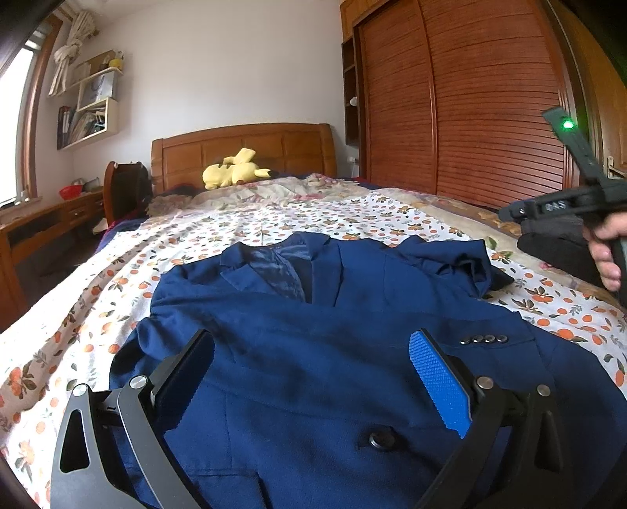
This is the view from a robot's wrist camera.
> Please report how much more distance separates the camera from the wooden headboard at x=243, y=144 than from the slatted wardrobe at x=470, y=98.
Approximately 96 centimetres
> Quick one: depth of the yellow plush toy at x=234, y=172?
Approximately 150 centimetres
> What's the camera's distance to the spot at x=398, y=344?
Approximately 22 centimetres
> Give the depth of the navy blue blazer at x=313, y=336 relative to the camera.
Approximately 24 centimetres
